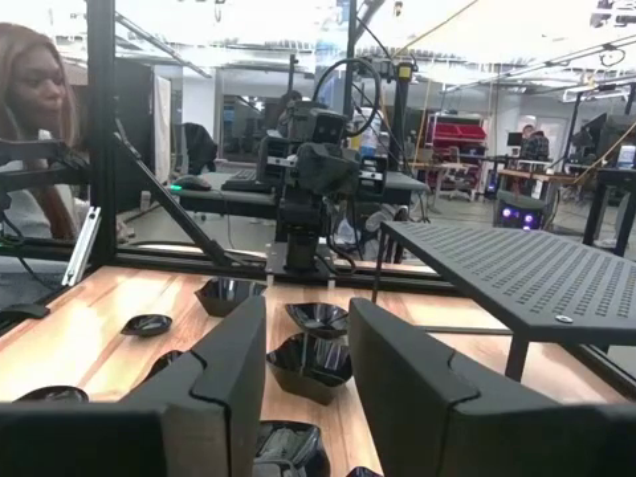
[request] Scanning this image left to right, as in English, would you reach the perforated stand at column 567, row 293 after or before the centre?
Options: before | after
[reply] after
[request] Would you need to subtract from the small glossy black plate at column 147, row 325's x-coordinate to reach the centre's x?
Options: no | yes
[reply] no
